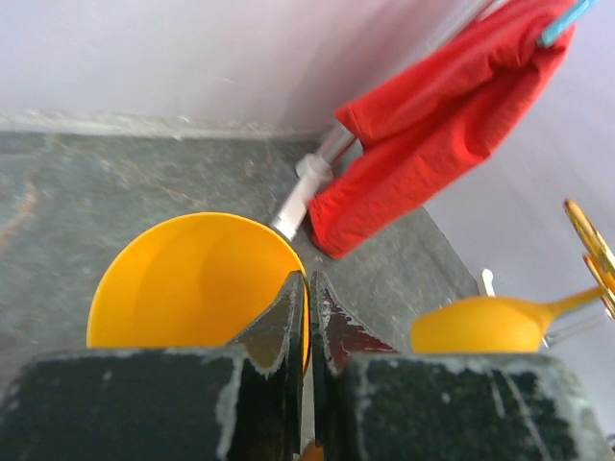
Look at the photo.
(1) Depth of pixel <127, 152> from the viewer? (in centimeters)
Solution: About 39.8 cm from the camera.
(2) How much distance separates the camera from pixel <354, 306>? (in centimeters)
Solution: Depth: 50.7 cm.
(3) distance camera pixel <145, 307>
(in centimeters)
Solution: It's about 15.1 cm away.
